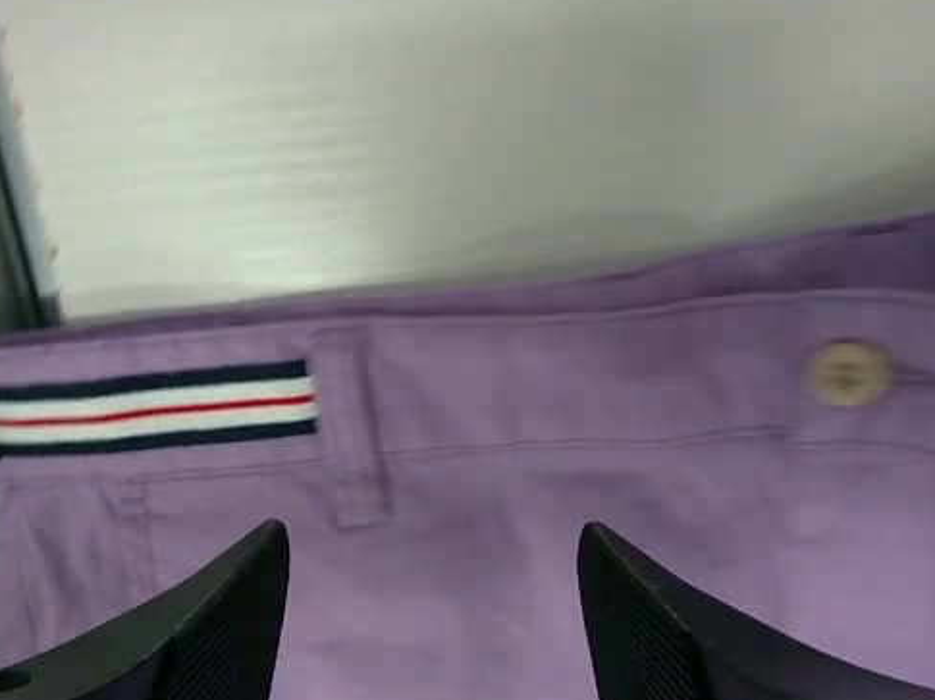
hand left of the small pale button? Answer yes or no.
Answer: Yes
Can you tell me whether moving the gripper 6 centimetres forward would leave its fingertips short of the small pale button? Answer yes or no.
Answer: No
